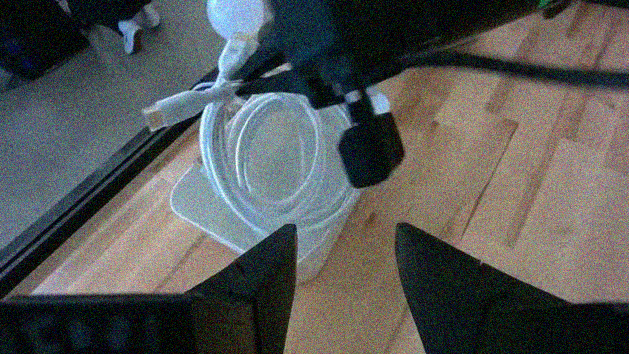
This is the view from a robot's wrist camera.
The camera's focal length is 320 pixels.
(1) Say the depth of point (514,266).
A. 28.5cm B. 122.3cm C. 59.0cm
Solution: A.
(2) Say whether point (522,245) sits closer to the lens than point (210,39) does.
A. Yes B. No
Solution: A.
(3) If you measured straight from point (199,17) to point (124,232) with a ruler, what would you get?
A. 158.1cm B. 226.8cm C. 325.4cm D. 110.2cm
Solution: B.
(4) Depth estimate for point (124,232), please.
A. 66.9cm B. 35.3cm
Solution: B.
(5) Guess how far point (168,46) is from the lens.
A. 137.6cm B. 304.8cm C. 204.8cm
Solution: C.
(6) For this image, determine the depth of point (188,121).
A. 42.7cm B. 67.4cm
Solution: A.
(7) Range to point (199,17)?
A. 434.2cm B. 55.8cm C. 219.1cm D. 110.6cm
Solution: C.
